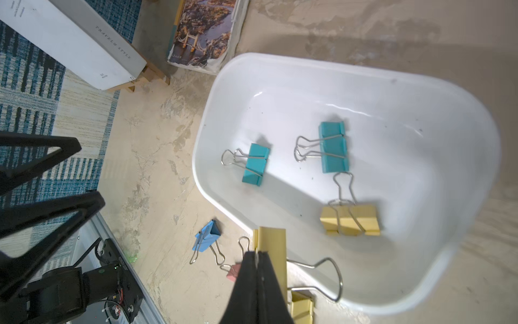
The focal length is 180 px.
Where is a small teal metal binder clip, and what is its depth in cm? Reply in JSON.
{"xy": [331, 131], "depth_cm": 20.0}
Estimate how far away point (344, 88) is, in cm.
17.5
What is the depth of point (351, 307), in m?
0.135
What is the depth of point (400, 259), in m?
0.155
